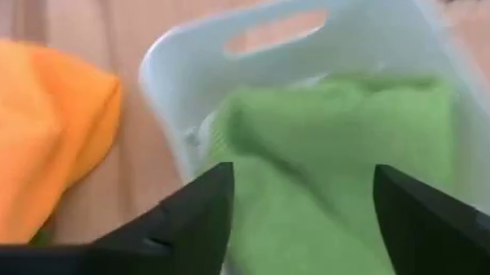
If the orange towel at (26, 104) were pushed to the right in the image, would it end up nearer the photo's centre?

yes

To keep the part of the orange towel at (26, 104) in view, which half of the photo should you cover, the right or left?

right

